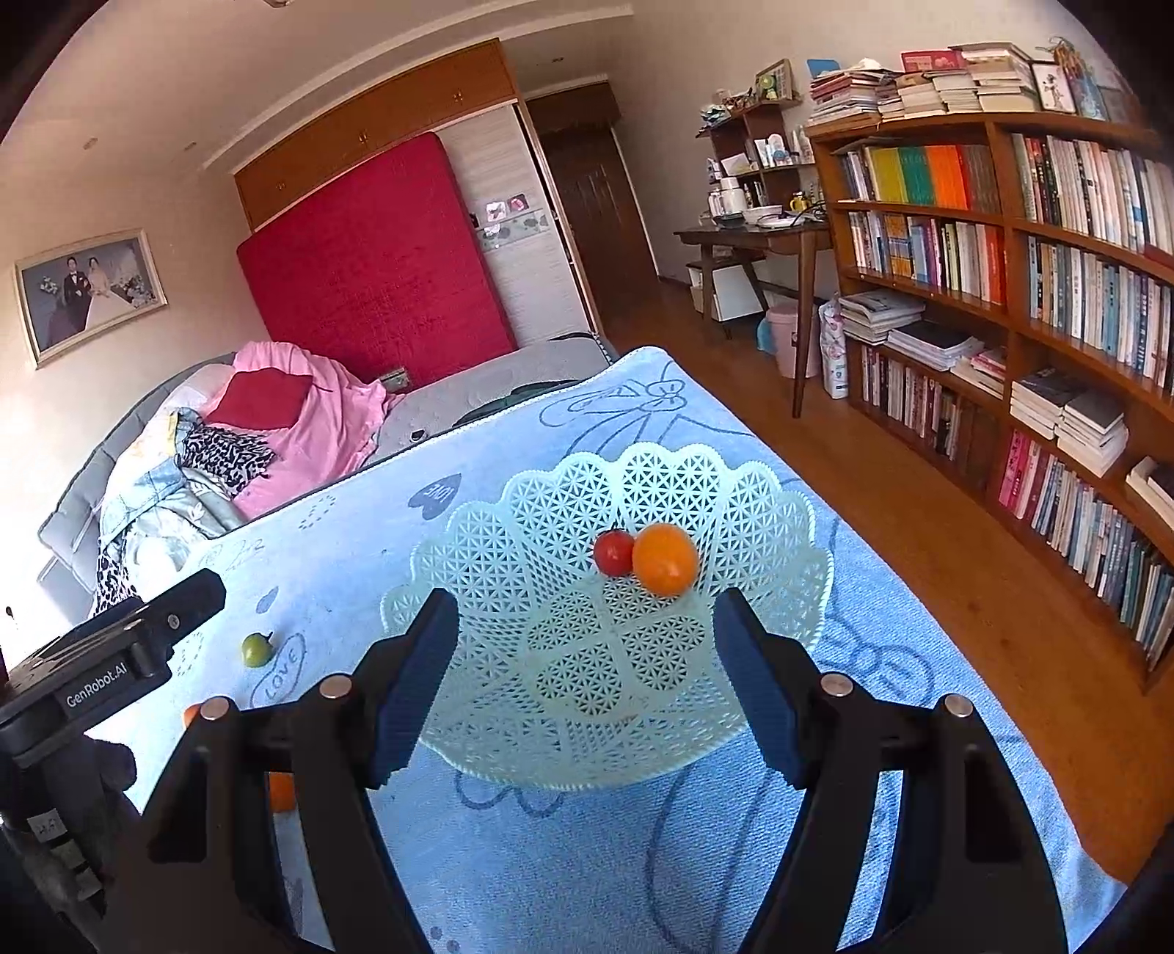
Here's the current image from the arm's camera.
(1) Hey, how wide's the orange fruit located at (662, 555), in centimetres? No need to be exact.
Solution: about 3 centimetres
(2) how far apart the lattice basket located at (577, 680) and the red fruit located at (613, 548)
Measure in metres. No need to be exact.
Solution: about 0.08 metres
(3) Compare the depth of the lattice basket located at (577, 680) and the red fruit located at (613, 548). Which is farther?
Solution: the red fruit
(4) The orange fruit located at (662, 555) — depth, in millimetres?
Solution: about 232 millimetres
